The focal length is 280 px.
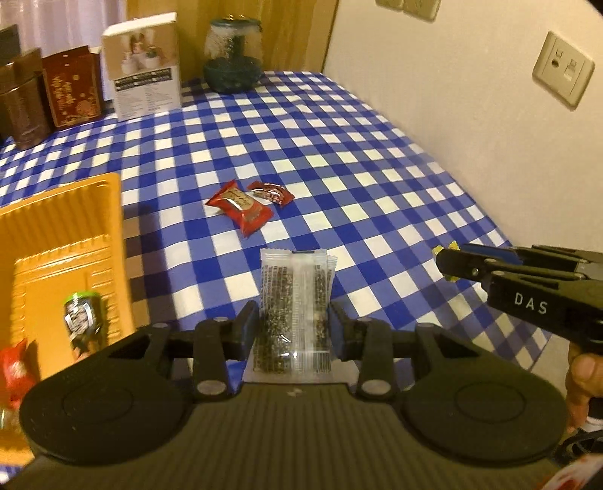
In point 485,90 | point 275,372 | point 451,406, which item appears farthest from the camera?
point 485,90

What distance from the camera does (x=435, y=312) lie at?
27.4 cm

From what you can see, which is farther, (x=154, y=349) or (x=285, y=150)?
(x=285, y=150)

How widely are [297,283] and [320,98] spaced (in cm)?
53.4

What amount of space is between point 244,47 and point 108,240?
1.412ft

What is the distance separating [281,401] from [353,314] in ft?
0.721

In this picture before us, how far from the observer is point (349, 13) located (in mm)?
523

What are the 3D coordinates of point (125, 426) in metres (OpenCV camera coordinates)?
(-0.035, 0.039, 0.041)

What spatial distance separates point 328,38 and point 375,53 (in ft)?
0.604

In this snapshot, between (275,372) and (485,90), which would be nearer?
(275,372)

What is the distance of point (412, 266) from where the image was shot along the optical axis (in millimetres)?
312

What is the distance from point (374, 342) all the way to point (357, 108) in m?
0.590

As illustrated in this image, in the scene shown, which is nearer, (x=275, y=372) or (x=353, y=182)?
(x=275, y=372)

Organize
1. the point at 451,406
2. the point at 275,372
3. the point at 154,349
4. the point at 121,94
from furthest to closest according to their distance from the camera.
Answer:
the point at 121,94 → the point at 275,372 → the point at 154,349 → the point at 451,406

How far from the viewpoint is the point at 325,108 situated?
1.766ft

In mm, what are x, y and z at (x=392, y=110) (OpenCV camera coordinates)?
(213, -277, 537)

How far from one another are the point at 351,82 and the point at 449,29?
1.024ft

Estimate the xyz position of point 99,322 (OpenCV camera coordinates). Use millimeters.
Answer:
(-179, 77, 205)

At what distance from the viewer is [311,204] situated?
353mm

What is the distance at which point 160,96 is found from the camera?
435mm

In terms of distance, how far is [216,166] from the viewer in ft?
1.236

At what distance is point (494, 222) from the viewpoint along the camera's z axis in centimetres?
39.0

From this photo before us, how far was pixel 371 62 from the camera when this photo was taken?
1.764 ft
